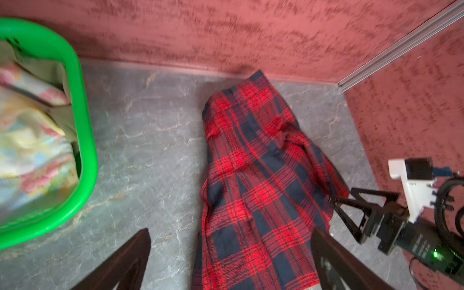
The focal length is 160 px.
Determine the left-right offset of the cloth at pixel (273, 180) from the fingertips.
0.091 metres to the right

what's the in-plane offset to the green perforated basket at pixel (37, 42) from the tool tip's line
0.266 metres to the left, then 0.104 metres up

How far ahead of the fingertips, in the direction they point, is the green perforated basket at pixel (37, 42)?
0.205 metres

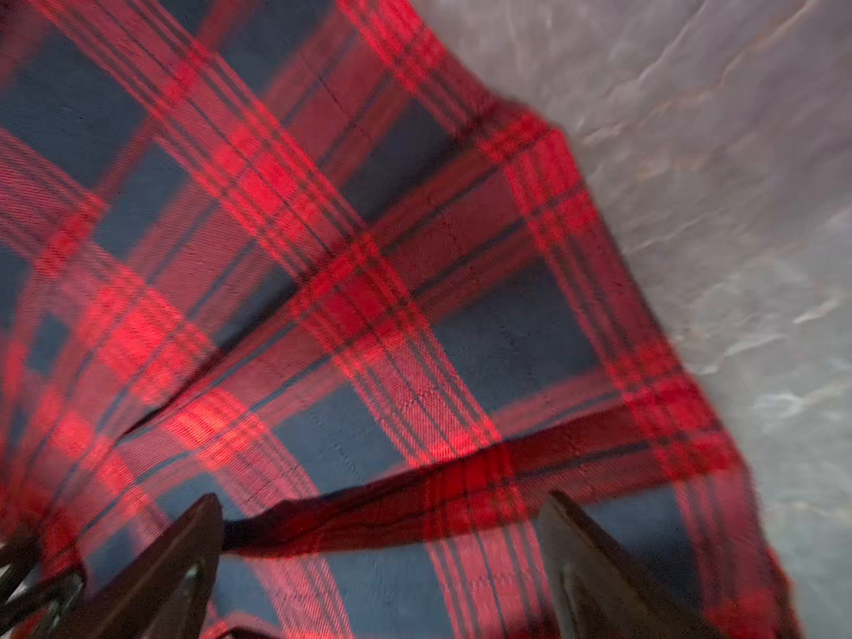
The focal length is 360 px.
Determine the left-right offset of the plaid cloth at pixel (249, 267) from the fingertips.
0.053 metres to the left

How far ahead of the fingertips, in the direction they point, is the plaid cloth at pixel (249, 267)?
0.086 metres

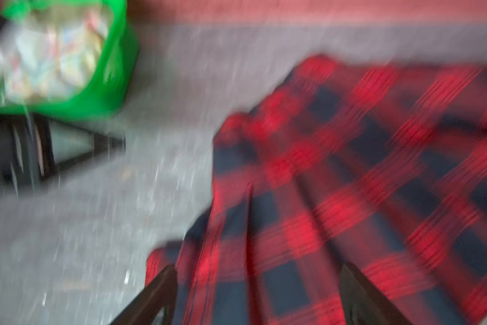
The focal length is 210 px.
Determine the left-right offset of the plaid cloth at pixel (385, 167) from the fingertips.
0.163 metres to the right

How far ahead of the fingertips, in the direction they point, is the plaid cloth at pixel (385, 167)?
0.166 metres

